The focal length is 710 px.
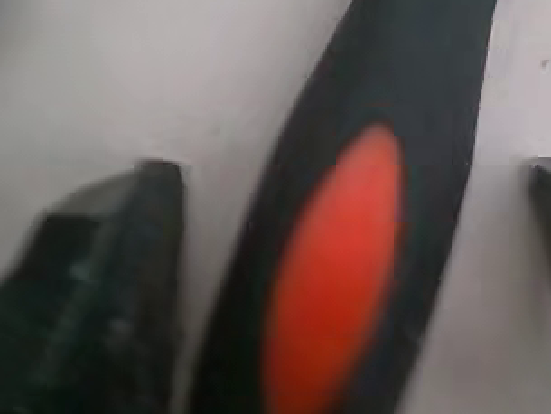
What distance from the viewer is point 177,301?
0.10 m

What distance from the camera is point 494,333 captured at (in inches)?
3.68

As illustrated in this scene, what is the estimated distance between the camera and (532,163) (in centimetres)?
10.0

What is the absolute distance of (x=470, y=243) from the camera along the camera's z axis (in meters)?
0.10

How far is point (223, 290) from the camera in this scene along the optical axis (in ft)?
0.28

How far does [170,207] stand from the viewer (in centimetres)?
9.2

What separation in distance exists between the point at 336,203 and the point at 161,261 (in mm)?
23

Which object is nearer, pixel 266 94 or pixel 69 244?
pixel 69 244

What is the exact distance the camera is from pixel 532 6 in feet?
0.34

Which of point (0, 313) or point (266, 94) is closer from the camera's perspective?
point (0, 313)

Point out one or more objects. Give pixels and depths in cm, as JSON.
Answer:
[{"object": "loose screwdriver", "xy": [362, 244], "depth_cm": 7.8}]

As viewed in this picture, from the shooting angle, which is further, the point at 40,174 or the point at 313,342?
the point at 40,174

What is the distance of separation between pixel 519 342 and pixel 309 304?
33 mm

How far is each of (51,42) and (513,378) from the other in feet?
0.26

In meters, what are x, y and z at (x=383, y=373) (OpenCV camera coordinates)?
(0.012, 0.018, 0.078)

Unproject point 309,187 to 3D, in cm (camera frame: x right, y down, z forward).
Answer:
(0.4, -0.2, 8.1)

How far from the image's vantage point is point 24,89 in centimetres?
10.1
